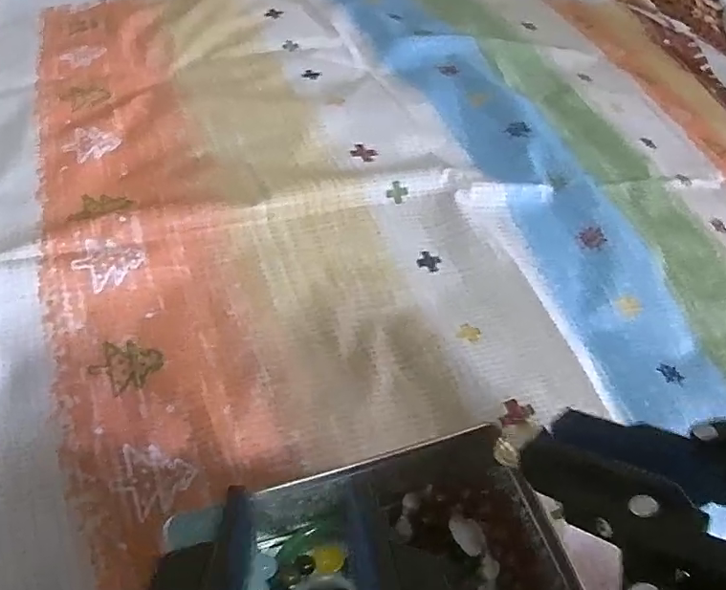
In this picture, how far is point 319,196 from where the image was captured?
0.369 metres

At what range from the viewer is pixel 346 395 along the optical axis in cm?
30.1

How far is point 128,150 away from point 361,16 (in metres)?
0.312

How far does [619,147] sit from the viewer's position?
511 mm

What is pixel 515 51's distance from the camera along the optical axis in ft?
1.950

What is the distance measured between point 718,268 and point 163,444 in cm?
44.6

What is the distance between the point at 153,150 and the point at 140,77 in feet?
0.338

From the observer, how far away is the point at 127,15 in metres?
0.512

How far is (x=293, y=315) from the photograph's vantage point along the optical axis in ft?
1.068

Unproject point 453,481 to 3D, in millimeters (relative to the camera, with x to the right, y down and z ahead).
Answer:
(42, 82, 252)

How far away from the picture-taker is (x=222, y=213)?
349 millimetres

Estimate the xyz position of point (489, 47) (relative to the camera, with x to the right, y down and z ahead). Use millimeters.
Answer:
(139, -266, 582)

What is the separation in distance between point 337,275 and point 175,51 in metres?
0.288

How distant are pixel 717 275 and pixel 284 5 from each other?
0.480 meters

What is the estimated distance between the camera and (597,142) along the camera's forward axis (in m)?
0.507

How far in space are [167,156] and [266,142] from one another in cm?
7.1

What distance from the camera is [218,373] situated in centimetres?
29.4

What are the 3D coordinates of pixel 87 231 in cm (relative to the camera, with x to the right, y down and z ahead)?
(-16.1, -4.1, 32.0)

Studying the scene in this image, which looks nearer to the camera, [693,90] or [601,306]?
[601,306]

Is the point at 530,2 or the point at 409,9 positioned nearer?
the point at 409,9

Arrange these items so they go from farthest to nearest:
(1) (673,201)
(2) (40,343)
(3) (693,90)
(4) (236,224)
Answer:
1. (3) (693,90)
2. (1) (673,201)
3. (4) (236,224)
4. (2) (40,343)

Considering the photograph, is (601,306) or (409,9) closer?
(601,306)

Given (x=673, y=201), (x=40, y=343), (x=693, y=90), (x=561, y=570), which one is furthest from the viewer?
(x=693, y=90)
